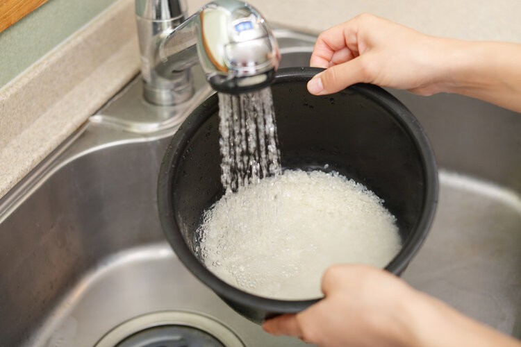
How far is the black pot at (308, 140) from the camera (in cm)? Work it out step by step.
Edge pixels: (157, 196), (439, 196)
Physical span ≈ 28.8 cm
Apparent span = 439 − 157 = 282 px
Focal length ≈ 600 px
Depth = focal length × physical span / apparent span = 600 × 28.8 / 282 = 61.3 cm
